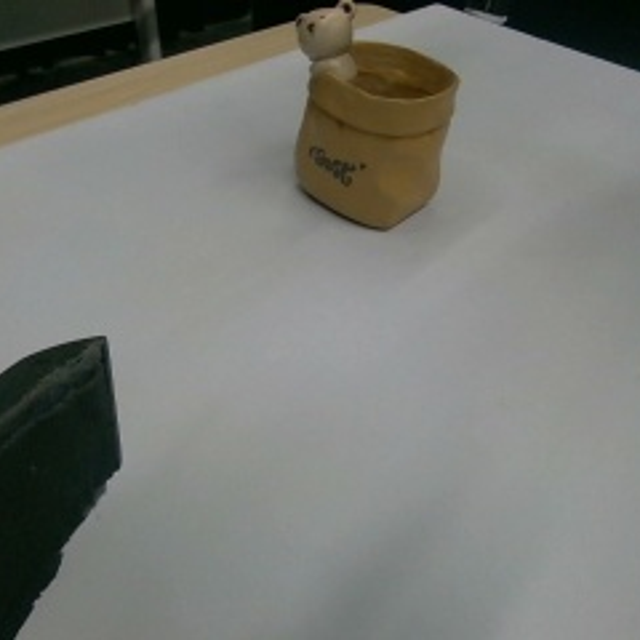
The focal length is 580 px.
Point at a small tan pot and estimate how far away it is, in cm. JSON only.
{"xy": [380, 113], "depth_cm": 28.1}
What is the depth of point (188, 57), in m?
0.53
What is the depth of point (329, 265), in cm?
30.6
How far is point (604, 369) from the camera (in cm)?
27.2
